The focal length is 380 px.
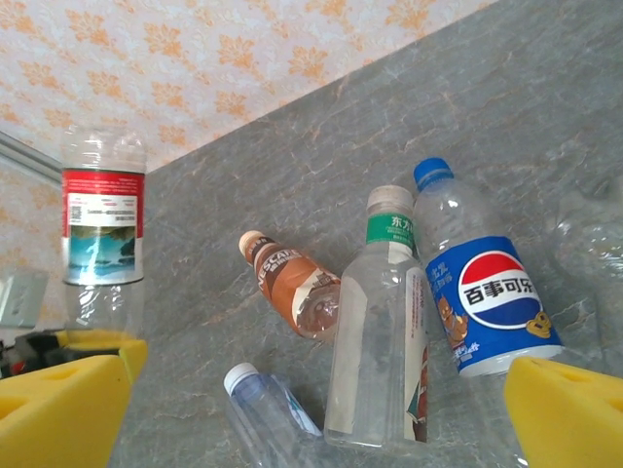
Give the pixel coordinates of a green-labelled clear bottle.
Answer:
(384, 331)

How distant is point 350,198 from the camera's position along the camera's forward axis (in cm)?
40.8

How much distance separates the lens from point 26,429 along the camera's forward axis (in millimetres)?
63

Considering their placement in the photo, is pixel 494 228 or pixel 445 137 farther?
pixel 445 137

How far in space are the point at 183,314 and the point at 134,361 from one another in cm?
16.4

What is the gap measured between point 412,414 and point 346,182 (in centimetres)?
25.3

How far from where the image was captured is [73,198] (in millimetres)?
292

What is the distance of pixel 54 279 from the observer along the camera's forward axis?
2.376ft

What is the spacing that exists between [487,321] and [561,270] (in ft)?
0.276

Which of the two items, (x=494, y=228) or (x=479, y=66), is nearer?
(x=494, y=228)

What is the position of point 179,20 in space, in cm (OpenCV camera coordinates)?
(-16.7, -25.8, 46.4)

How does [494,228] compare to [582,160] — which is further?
[582,160]

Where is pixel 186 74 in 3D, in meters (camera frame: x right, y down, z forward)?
(-0.182, -0.220, 0.535)

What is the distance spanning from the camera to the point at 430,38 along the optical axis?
1.454ft

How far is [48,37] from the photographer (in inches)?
19.68

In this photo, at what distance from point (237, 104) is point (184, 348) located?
1.167 ft

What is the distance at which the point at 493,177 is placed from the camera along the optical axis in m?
0.326

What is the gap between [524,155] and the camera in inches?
12.55

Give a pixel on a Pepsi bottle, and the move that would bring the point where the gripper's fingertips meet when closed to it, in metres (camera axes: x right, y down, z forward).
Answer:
[493,283], offset (0.111, -0.002, 0.145)
